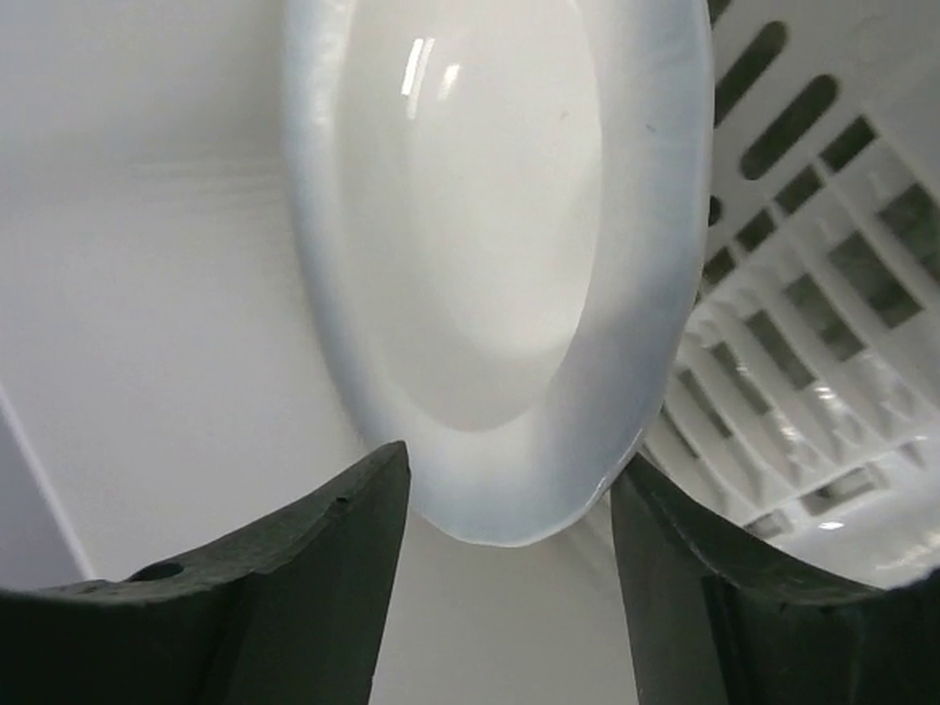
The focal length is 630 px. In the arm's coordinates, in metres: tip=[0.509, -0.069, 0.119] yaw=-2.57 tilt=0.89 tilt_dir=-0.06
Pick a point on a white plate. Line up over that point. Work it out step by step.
White plate: pixel (499, 160)
Spot straight below the gripper: (537, 445)
Gap right in the image ≈ -0.057 m
Gap up in the image ≈ 0.063 m
Image right, in the arm's axes = (cos(yaw), sin(yaw)) = (cos(-2.57), sin(-2.57)) = (-0.841, -0.541)
Image up, in the arm's axes = (-sin(yaw), cos(yaw)) = (0.541, -0.841)
Move = gap right * image right + gap up * image up = -0.057 * (-0.841, -0.541) + 0.063 * (0.541, -0.841) = (0.082, -0.022) m
New position = tip + move = (0.509, -0.069) + (0.082, -0.022) = (0.591, -0.091) m
Length of the move = sqrt(0.082^2 + (-0.022)^2) = 0.085 m
Lined up to begin with (within 0.02 m)? 0.085 >= 0.02, so no
